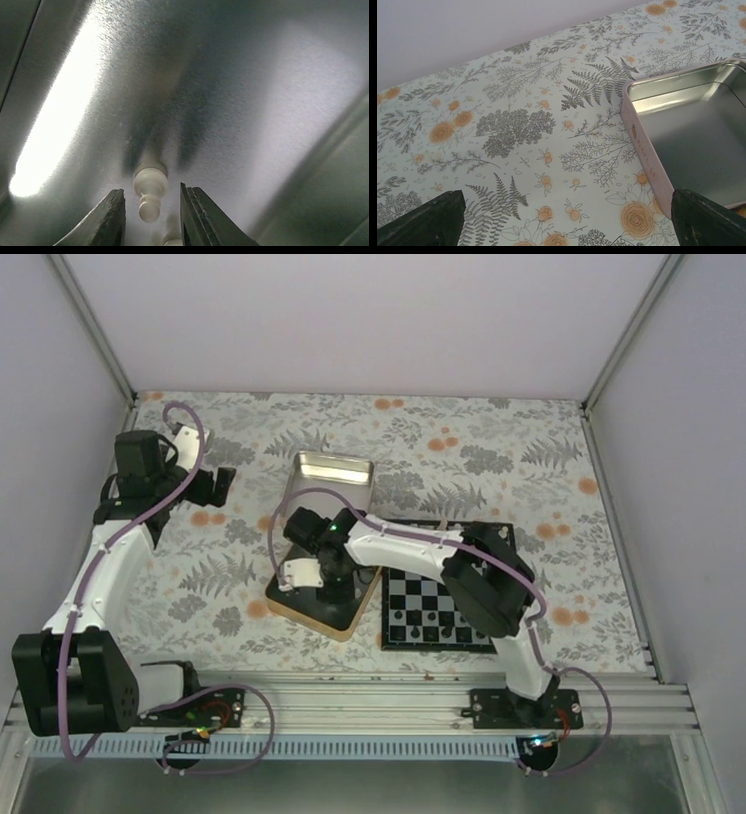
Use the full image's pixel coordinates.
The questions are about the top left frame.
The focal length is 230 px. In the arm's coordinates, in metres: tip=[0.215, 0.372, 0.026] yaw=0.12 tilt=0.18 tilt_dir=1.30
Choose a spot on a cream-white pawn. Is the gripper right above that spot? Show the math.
Cream-white pawn: at (150, 189)
Where the gripper would land: (157, 201)
Gap right in the image ~ -0.003 m
Gap up in the image ~ 0.005 m
Image right, in the arm's axes = (cos(yaw), sin(yaw)) = (cos(0.12), sin(0.12)) = (0.993, 0.120)
Image up, in the arm's axes = (-sin(yaw), cos(yaw)) = (-0.120, 0.993)
Move = gap right * image right + gap up * image up = -0.003 * (0.993, 0.120) + 0.005 * (-0.120, 0.993) = (-0.004, 0.005) m
Target = tip + move = (0.215, 0.372) + (-0.004, 0.005) = (0.211, 0.377) m
Length of the move = sqrt((-0.004)**2 + 0.005**2) = 0.006 m
Lined up (within 0.02 m)? 0.006 < 0.02, so yes
